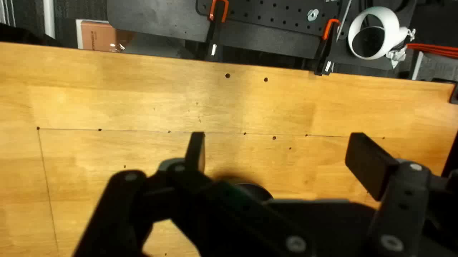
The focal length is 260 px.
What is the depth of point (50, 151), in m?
0.531
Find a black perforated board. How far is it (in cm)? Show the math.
Location: (280, 14)
Endpoints: (227, 17), (338, 17)
Apparent size = 338 − 227 = 111 px
Physical size ≈ 24.3 cm
Distance = focal length × physical size ÷ apparent size = 260 × 24.3 ÷ 111 = 56.9 cm
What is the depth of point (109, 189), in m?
0.098
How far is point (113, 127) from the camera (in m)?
0.540
